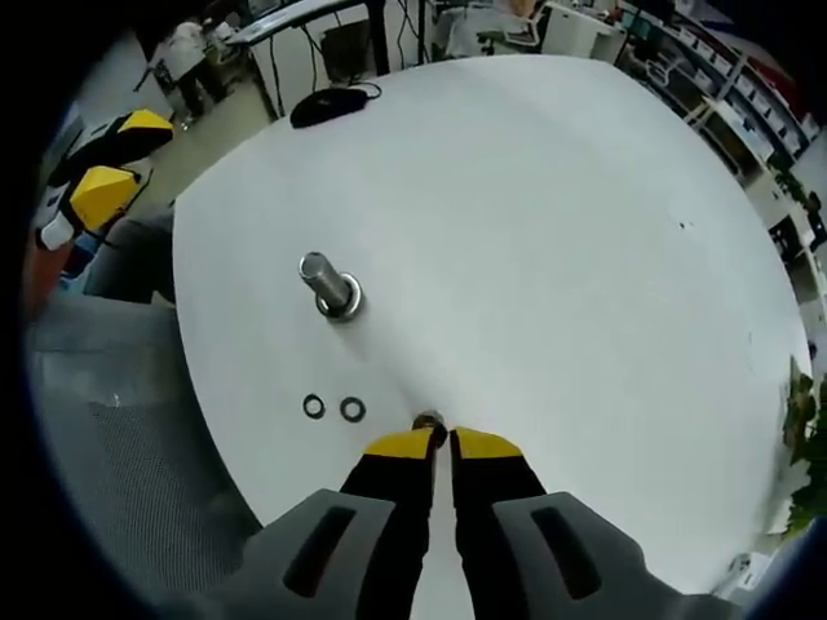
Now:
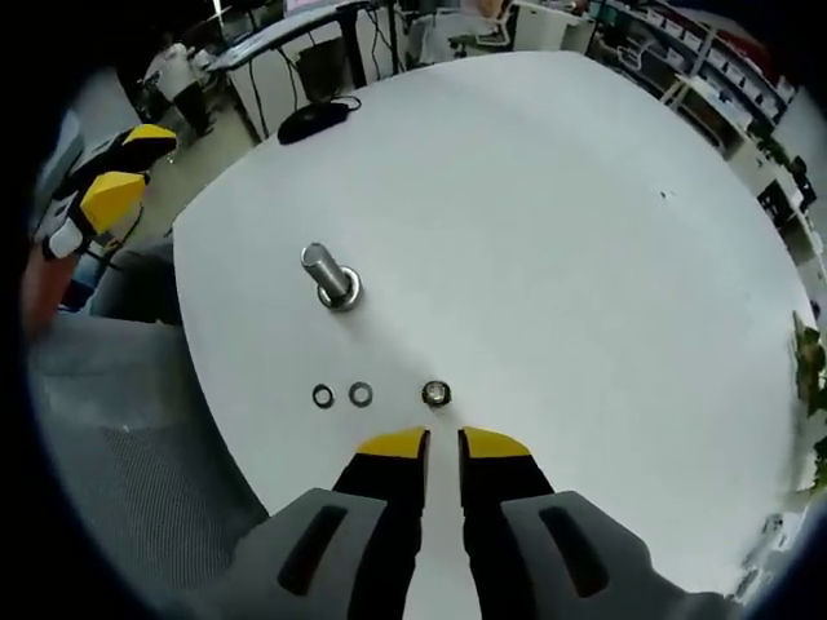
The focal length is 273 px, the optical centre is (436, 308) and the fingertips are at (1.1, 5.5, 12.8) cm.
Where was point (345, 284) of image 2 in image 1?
[345, 293]
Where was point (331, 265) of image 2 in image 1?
[331, 275]
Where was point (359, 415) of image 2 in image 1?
[350, 429]
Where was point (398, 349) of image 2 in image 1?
[396, 364]
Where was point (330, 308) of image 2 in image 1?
[328, 316]
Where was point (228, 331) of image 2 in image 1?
[221, 327]
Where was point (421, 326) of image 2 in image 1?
[422, 343]
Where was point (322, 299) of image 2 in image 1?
[320, 307]
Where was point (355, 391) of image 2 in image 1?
[346, 406]
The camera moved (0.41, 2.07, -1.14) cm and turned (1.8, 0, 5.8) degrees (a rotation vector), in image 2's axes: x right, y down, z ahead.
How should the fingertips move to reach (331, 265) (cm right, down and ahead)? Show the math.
In image 1: (331, 275)
Lens distortion: too large to triangulate
Depth ≈ 16.9 cm
Right of the camera ≈ -6.9 cm
Down from the camera ≈ -2.9 cm
From the fingertips = (right, down, depth) - fingertips = (-6.9, -2.9, 16.9) - (1.1, 5.5, 12.8) = (-8.0, -8.4, 4.1) cm
Would closing now pinch that exact spot? no
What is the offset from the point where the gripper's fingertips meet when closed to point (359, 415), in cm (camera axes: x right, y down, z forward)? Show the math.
In image 1: (350, 429)
Lens distortion: too large to triangulate
Depth ≈ 18.7 cm
Right of the camera ≈ -5.7 cm
Down from the camera ≈ 8.0 cm
From the fingertips = (right, down, depth) - fingertips = (-5.7, 8.0, 18.7) - (1.1, 5.5, 12.8) = (-6.8, 2.5, 5.9) cm
Would closing now pinch that exact spot? no
